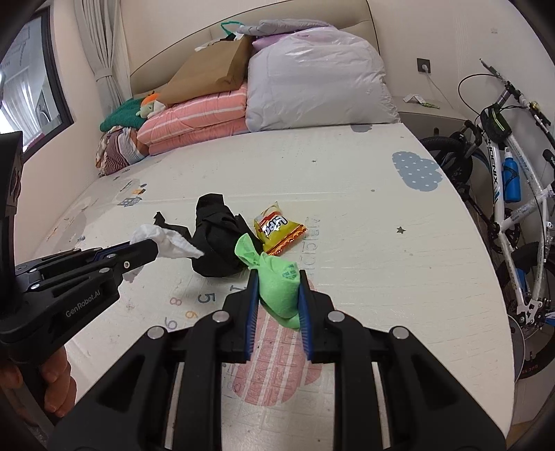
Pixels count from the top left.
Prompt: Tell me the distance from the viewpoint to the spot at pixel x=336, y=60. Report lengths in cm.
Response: about 49.0 cm

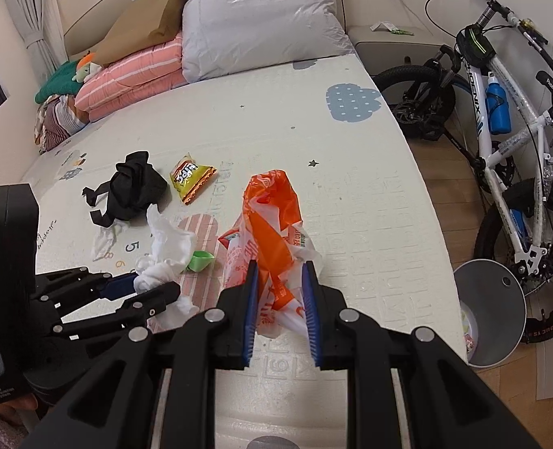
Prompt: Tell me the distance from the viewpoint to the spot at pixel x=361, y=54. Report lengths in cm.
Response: about 76.8 cm

